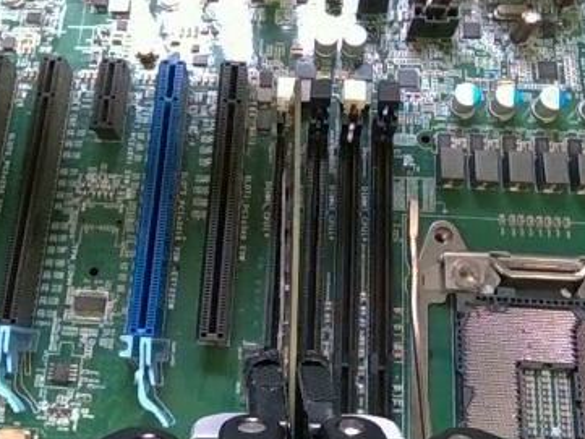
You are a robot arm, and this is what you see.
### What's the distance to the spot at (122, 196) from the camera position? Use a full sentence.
The picture puts the spot at (122, 196) at a depth of 0.203 m.

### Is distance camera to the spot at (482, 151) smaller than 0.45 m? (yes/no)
Yes.

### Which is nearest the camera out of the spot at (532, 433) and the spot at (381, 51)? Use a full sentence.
Of the spot at (532, 433) and the spot at (381, 51), the one in front from the camera's view is the spot at (532, 433).

